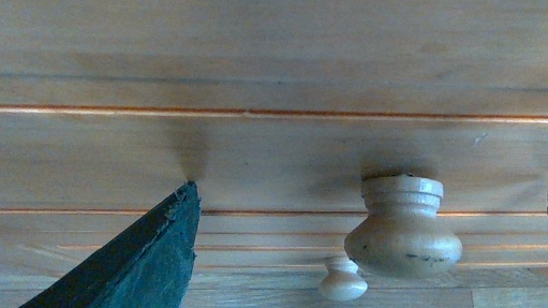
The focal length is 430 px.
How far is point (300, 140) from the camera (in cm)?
7.8
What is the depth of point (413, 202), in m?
0.091
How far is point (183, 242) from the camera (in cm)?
8.8
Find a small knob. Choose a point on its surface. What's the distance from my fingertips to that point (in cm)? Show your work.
Where the fingertips would meet: pixel (364, 192), depth ~ 10.0 cm
Small knob: pixel (343, 284), depth ~ 21.5 cm
Forward = object depth - fingertip depth = 21.5 - 10.0 = 11.5 cm
Right of the fingertips ~ -0.2 cm
Down from the fingertips ~ 7.3 cm
Distance = sqrt(forward**2 + right**2 + down**2) = sqrt(11.5**2 + (-0.2)**2 + 7.3**2) = 13.6 cm
